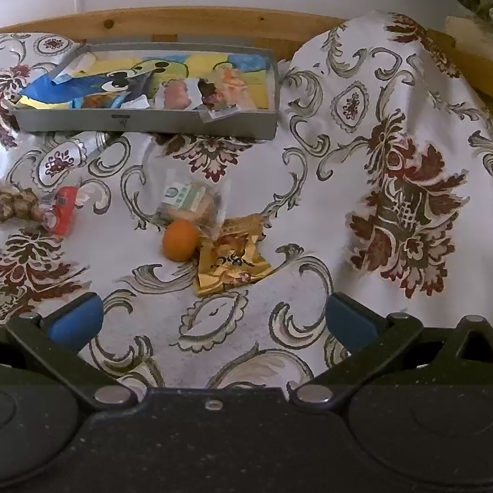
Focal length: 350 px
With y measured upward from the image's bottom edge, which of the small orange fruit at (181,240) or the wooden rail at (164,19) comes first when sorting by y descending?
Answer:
The wooden rail.
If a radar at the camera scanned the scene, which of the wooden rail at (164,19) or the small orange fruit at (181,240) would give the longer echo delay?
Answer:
The wooden rail.
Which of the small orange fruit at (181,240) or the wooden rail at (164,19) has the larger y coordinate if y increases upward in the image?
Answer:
The wooden rail.
